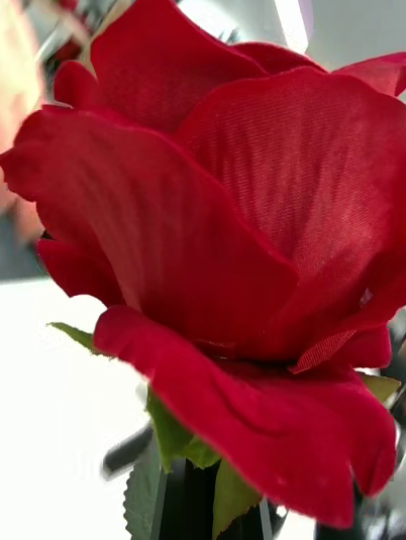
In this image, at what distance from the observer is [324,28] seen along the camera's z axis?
399.1 centimetres

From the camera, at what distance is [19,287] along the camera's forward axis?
68.7cm

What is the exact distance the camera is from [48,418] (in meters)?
0.545

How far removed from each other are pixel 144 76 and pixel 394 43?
406.1cm

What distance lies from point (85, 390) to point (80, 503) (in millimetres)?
174

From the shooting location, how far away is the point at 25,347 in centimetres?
60.2

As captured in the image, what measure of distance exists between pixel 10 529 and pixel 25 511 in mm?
24

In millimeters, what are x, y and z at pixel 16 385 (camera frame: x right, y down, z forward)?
(-251, 155, 543)

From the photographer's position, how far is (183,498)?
0.087m

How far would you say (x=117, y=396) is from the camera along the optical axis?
68.2 cm

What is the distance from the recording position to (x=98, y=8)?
468.0cm

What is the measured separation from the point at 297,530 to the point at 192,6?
6306 mm

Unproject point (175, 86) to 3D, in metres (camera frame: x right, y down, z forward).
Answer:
(-0.005, -0.036, 0.077)

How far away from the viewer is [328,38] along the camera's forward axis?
160.65 inches

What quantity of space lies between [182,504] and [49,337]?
0.625m

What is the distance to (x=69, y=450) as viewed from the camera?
1.752 feet

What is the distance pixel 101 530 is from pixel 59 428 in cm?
13.6

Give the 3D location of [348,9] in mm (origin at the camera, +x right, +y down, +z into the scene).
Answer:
(1305, -2339, 3393)
